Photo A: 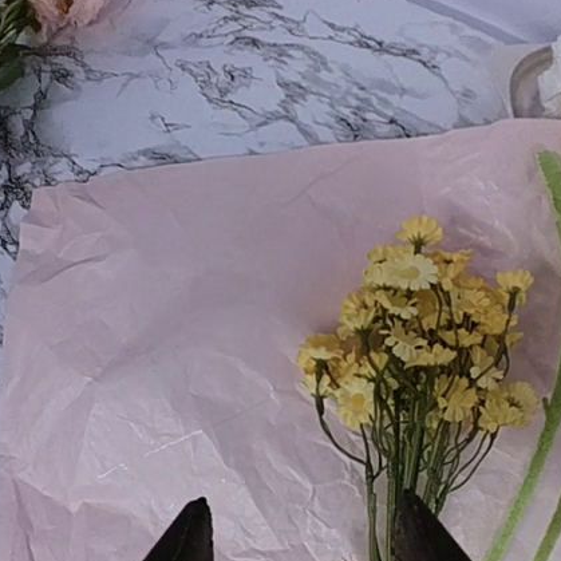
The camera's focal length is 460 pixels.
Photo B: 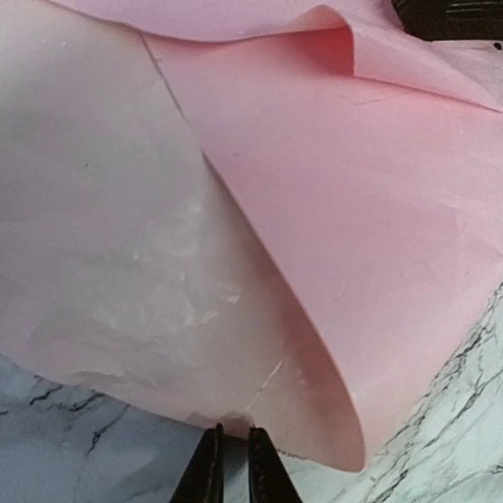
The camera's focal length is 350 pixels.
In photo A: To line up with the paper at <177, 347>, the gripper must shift left.
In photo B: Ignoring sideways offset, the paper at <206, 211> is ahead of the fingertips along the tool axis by 1.0 inches.
